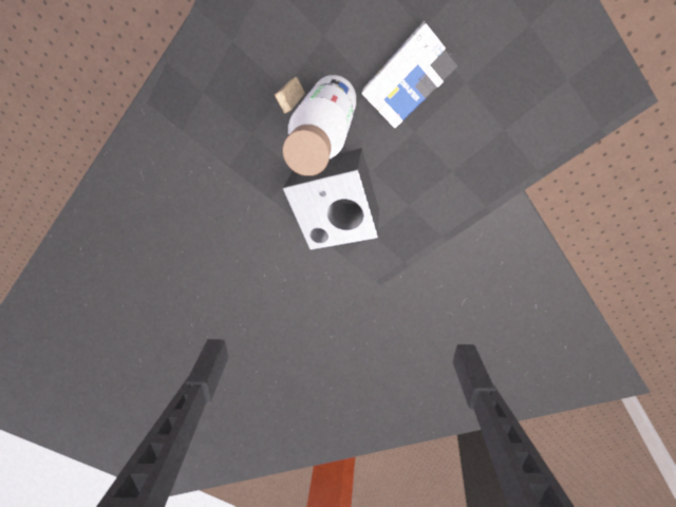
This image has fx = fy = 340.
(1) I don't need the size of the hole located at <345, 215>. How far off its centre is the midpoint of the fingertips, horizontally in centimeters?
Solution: 6 centimetres
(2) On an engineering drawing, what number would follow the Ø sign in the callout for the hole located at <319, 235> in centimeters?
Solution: 2 centimetres
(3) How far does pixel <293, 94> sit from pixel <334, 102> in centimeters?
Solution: 6 centimetres
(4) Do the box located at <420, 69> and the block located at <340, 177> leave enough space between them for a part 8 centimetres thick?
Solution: no
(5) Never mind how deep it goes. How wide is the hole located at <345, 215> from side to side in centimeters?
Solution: 4 centimetres
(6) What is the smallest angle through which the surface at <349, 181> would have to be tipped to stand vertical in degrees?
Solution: 90°
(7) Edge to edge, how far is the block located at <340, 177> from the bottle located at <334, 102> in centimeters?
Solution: 3 centimetres
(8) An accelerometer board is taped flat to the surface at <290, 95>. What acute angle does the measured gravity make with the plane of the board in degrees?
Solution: 0°
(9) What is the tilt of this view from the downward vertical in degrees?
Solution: 39°
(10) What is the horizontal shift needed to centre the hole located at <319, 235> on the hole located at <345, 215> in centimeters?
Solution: 4 centimetres
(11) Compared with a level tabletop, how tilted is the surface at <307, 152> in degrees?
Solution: 0°
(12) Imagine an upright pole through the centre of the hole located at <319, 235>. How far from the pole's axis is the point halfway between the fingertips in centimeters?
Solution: 9 centimetres
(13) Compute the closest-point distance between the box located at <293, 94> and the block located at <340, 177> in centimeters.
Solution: 6 centimetres
